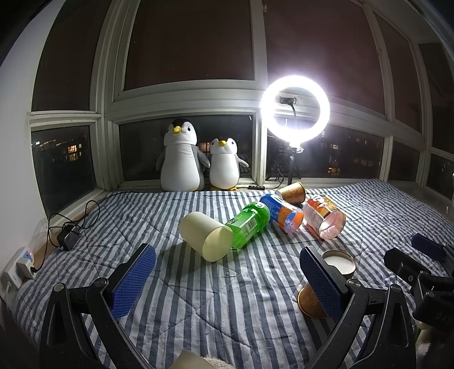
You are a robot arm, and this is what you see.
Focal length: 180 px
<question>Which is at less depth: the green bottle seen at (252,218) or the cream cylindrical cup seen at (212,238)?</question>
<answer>The cream cylindrical cup</answer>
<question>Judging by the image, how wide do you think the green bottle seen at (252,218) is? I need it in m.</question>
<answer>About 0.056 meters</answer>
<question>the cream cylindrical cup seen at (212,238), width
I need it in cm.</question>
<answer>About 6.7 centimeters</answer>
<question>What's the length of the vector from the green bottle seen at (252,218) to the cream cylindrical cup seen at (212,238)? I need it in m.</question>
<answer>About 0.109 meters</answer>
